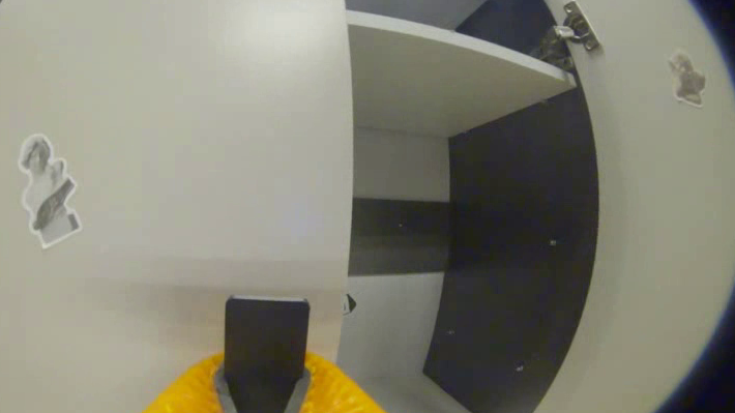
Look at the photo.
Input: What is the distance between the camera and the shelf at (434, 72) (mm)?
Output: The shelf at (434, 72) sits about 275 mm away.
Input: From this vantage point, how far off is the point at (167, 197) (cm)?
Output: About 13.2 cm.
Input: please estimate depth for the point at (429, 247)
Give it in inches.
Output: 19.4 in or so.
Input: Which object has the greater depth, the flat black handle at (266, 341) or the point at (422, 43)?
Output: The point at (422, 43) sits farther back.
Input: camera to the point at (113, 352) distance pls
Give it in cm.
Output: Its depth is about 12.0 cm.
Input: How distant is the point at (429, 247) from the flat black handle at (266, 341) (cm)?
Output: I get 40.6 cm.
